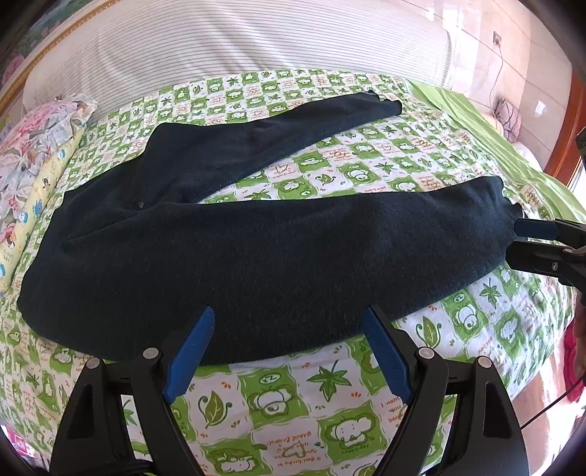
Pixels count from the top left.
farther of the point at (252, 268) and the point at (245, 104) - the point at (245, 104)
the point at (442, 156) distance from viewpoint - 27.3 cm
range to the point at (240, 228) - 19.5 cm
